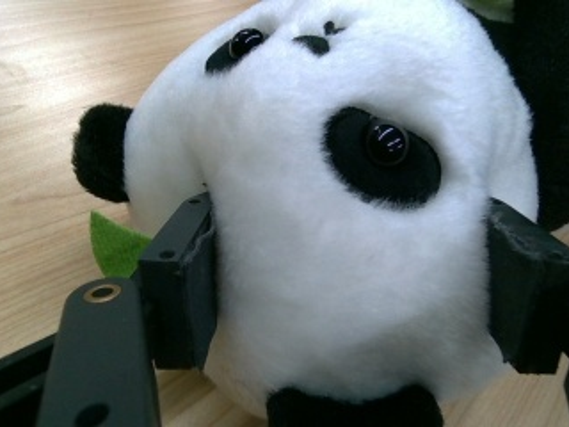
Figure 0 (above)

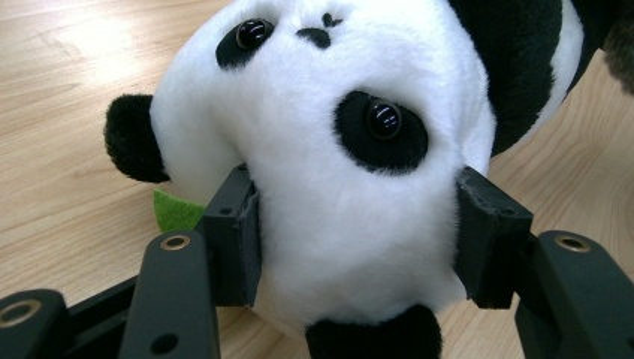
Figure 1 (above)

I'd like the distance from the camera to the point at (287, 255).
Close to 82 mm.
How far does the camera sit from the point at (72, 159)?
I'd say 154 mm.
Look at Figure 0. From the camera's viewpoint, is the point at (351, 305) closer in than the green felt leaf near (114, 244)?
Yes
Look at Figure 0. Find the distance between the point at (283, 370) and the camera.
Depth: 83 mm.
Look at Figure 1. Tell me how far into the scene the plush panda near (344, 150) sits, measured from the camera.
It's roughly 78 mm from the lens.
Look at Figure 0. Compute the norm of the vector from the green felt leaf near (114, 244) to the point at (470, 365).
It comes to 104 mm.
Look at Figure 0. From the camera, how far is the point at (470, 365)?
Around 82 mm.
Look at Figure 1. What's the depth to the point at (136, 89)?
Looks like 187 mm.
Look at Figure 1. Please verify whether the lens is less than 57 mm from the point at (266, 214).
No
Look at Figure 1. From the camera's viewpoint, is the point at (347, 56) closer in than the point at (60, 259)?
Yes
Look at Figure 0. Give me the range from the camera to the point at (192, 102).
Depth: 91 mm.
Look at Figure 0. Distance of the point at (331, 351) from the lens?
Its depth is about 78 mm.
